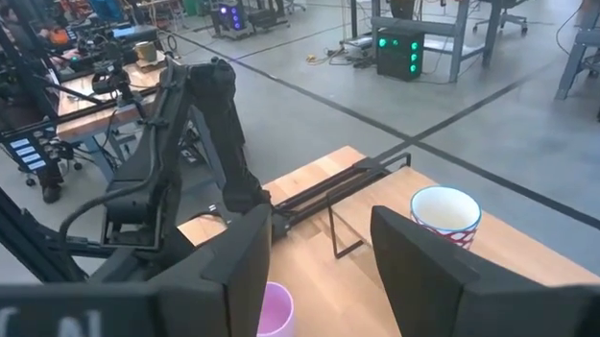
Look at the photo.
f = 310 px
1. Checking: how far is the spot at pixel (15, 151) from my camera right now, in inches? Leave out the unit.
62.1
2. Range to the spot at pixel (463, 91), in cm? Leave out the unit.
294.4
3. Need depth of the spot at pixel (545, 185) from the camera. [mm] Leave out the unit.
1822
